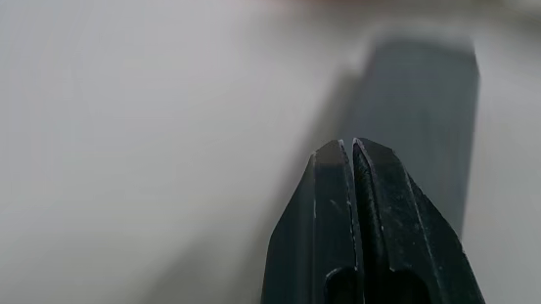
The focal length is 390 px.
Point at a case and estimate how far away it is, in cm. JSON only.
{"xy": [421, 117], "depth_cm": 18.4}
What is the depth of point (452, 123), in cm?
18.5
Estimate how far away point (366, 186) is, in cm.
7.2
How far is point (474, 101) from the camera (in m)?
0.203
